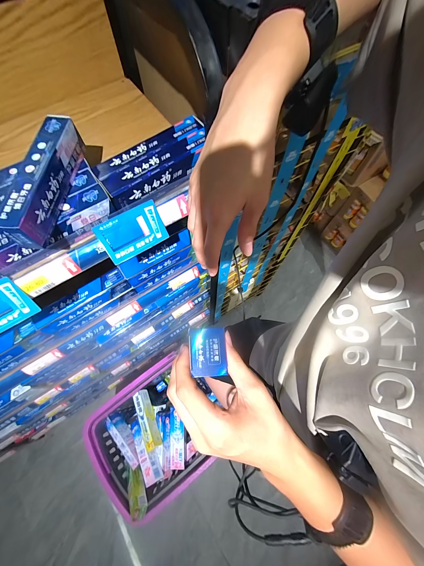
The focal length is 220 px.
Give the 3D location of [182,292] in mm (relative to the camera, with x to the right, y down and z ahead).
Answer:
(-115, 41, 806)

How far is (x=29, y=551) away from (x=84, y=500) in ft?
0.998

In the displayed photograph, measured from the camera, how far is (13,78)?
427mm

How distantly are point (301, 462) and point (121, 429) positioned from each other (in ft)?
3.106

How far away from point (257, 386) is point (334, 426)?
0.122 m

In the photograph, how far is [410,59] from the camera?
0.745 feet

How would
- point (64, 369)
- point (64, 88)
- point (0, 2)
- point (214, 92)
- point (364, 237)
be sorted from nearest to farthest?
point (364, 237) < point (214, 92) < point (0, 2) < point (64, 88) < point (64, 369)

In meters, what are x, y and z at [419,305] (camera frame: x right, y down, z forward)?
(0.167, 0.020, 0.183)

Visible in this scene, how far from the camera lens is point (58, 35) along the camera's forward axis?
0.425 metres

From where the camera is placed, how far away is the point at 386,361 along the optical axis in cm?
20.5

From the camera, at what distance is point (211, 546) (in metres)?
1.029

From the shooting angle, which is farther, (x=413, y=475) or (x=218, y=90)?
(x=218, y=90)

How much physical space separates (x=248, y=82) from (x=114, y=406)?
1.046 meters

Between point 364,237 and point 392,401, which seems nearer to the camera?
point 392,401

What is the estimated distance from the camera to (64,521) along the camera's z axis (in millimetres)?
996

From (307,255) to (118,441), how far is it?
5.587ft

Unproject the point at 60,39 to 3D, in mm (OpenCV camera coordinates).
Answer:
(-279, -440, 431)

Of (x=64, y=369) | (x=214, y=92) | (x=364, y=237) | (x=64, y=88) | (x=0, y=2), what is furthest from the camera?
(x=64, y=369)

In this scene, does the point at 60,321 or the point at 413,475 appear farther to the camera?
the point at 60,321

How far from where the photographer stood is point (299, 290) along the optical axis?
1626mm

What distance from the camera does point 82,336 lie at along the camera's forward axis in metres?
0.570

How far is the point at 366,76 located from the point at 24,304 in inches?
21.66

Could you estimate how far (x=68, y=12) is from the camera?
41.2cm
